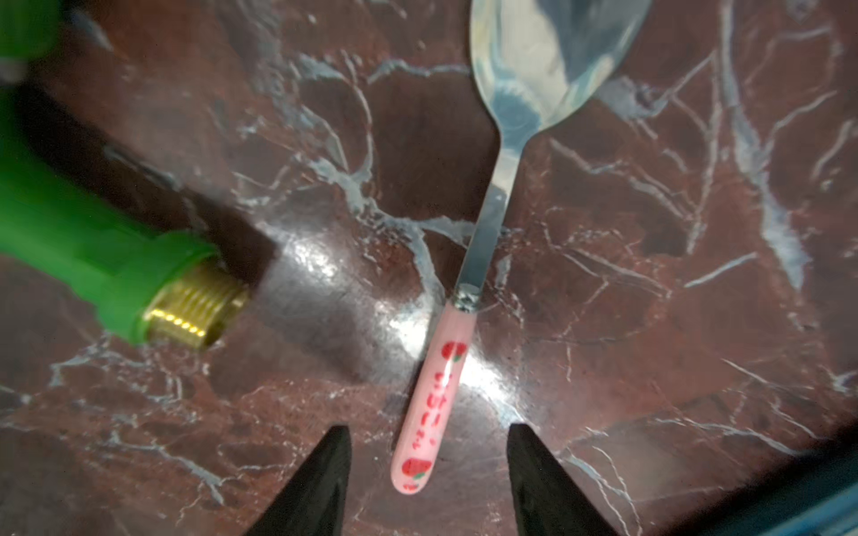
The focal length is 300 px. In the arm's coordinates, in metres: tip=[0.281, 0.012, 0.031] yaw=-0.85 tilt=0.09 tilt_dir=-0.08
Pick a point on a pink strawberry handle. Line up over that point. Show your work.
Pink strawberry handle: at (421, 434)
Where the gripper would land: (428, 421)
Offset right in the picture ~ -0.002 m
Offset up in the picture ~ -0.006 m
Picture right, in the arm's axes = (cos(yaw), sin(yaw)) = (cos(-0.85), sin(-0.85)) = (0.660, -0.751)
Picture up, in the arm's axes = (-sin(yaw), cos(yaw)) = (0.751, 0.660)
Move = offset right * picture right + offset up * picture up = -0.002 * (0.660, -0.751) + (-0.006) * (0.751, 0.660) = (-0.006, -0.002) m
Goal = tip + move = (0.281, 0.012) + (-0.006, -0.002) = (0.275, 0.010) m
Length of the move = sqrt((-0.006)**2 + (-0.002)**2) = 0.006 m
Lined up before moving (within 0.02 m)? 0.006 < 0.02, so yes
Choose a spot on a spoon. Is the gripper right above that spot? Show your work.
Spoon: at (555, 69)
Where the gripper would land: (428, 421)
Offset right in the picture ~ 0.027 m
Offset up in the picture ~ 0.094 m
Picture right, in the arm's axes = (cos(yaw), sin(yaw)) = (cos(-0.85), sin(-0.85)) = (0.660, -0.751)
Picture up, in the arm's axes = (-sin(yaw), cos(yaw)) = (0.751, 0.660)
Move = offset right * picture right + offset up * picture up = 0.027 * (0.660, -0.751) + 0.094 * (0.751, 0.660) = (0.088, 0.042) m
Goal = tip + move = (0.281, 0.012) + (0.088, 0.042) = (0.369, 0.054) m
Length of the move = sqrt(0.088**2 + 0.042**2) = 0.098 m
Lined up (within 0.02 m)? 0.098 >= 0.02, so no
